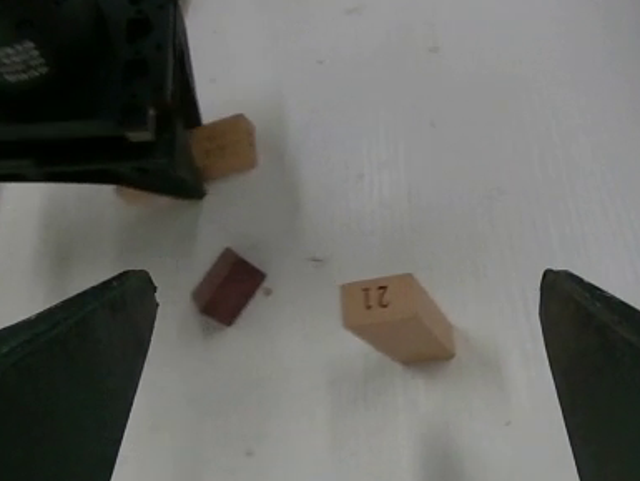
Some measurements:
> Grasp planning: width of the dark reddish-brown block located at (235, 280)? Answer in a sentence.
The dark reddish-brown block located at (235, 280) has a width of 0.02 m.
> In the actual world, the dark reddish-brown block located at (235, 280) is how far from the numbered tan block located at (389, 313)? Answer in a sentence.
In the real scene, the dark reddish-brown block located at (235, 280) and the numbered tan block located at (389, 313) are separated by 0.11 m, point to point.
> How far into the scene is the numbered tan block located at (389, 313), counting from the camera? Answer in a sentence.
From the look of it, the numbered tan block located at (389, 313) is 0.20 m from the camera.
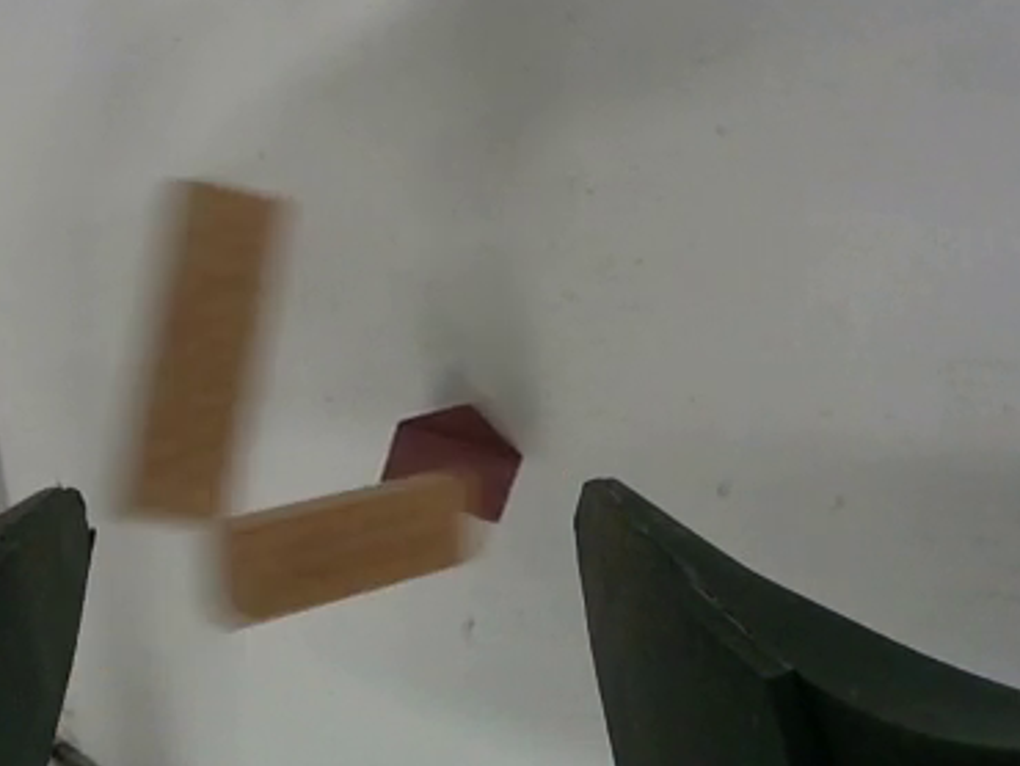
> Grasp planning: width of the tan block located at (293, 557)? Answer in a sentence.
The tan block located at (293, 557) has a width of 0.03 m.
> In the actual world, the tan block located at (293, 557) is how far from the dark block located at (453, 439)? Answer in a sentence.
In the real scene, the tan block located at (293, 557) and the dark block located at (453, 439) are separated by 0.09 m, point to point.
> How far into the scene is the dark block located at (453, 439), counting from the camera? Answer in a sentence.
From the look of it, the dark block located at (453, 439) is 0.34 m from the camera.
